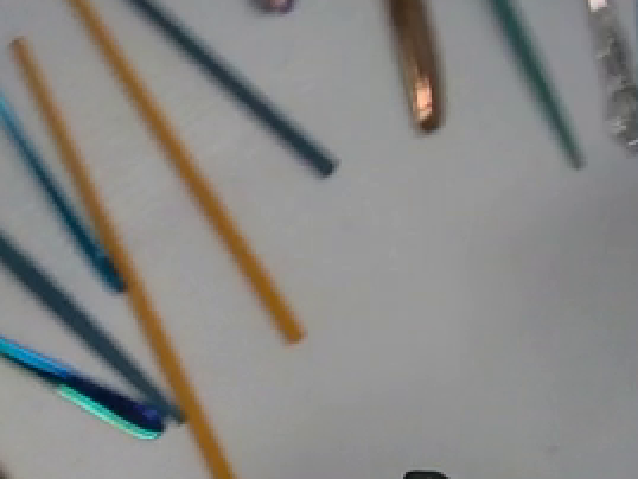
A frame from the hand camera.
Is the point at (17, 133) nearer to the point the photo was taken from than the point at (620, 141)? Format: JSON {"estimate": true}
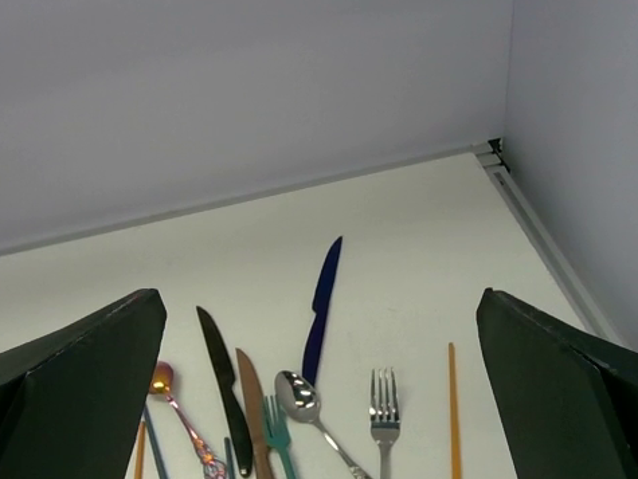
Is the point at (407, 370) nearer to the point the photo was taken from than the point at (243, 142)? Format: JSON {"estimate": true}
